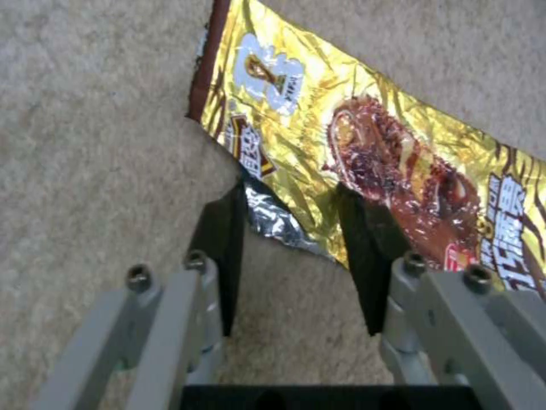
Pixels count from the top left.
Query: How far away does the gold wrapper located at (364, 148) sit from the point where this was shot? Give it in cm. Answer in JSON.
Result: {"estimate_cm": 13.5}
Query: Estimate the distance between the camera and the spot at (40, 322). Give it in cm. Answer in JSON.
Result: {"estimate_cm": 10.1}
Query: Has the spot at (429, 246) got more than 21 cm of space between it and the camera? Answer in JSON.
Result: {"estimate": false}
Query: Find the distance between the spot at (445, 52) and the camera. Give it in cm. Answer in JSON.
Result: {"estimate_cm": 17.5}
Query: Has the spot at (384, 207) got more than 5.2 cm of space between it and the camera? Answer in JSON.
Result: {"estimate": true}
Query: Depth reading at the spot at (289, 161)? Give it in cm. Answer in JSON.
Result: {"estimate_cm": 12.5}
